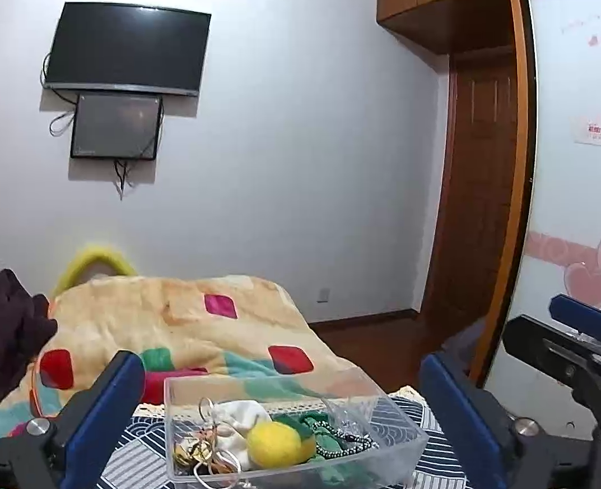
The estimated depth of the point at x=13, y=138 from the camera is 108cm.
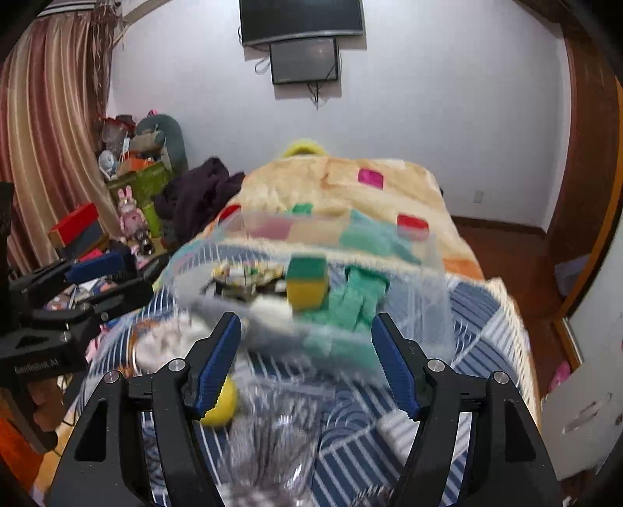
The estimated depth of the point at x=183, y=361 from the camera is 7cm.
